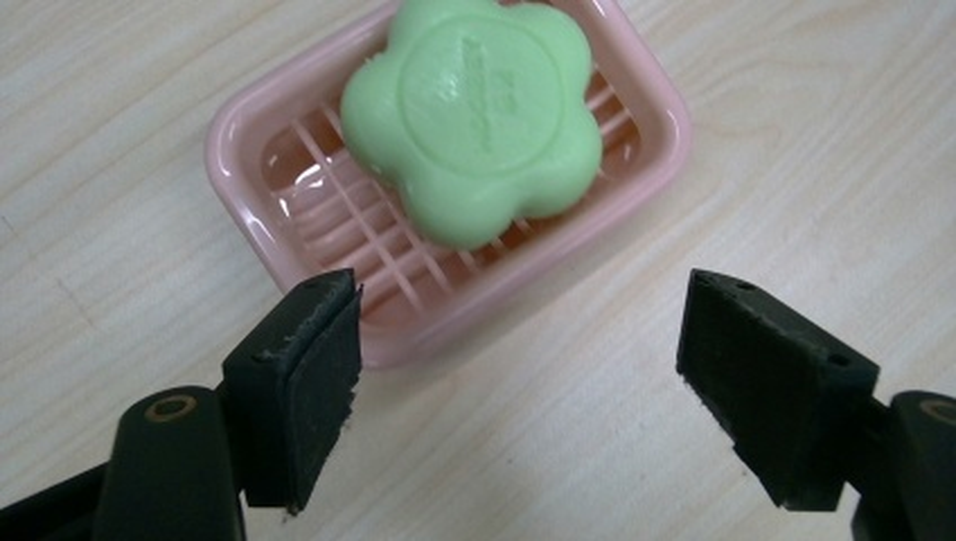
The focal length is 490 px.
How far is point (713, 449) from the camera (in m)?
0.167
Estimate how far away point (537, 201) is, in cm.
11.8
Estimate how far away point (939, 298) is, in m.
0.180
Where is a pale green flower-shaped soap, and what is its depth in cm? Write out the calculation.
Pixel: (470, 127)
Edges: (343, 123), (594, 123)
Size in the image = 594 - 343 = 251 px
Actual size ≈ 5.9 cm
Distance = focal length · actual size / size in the image = 490 · 5.9 / 251 = 11.5 cm
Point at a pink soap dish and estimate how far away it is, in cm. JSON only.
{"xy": [321, 219], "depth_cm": 14.8}
